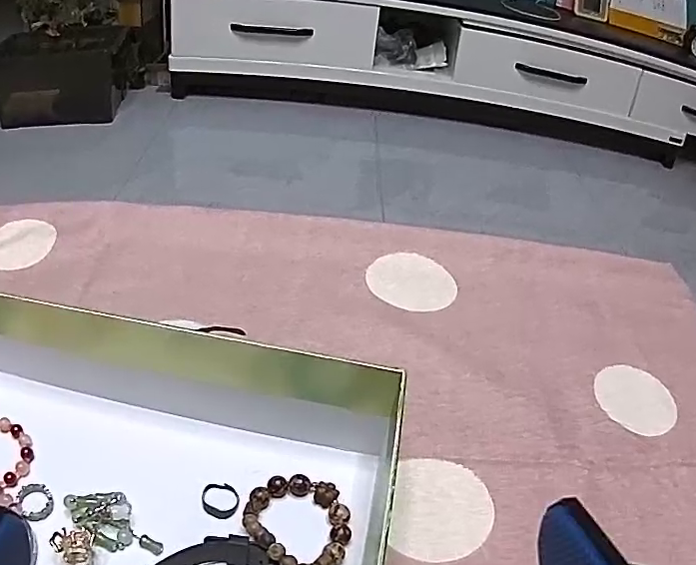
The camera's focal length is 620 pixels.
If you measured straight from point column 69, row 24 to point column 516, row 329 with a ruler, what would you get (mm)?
1777 mm.
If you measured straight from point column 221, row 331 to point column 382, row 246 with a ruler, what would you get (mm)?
166 mm.
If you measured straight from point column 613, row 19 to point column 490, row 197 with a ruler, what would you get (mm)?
917 mm.
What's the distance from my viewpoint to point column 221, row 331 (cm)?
41.7 cm.
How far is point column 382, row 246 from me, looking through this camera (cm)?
51.6 cm.
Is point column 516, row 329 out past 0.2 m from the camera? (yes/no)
Yes.
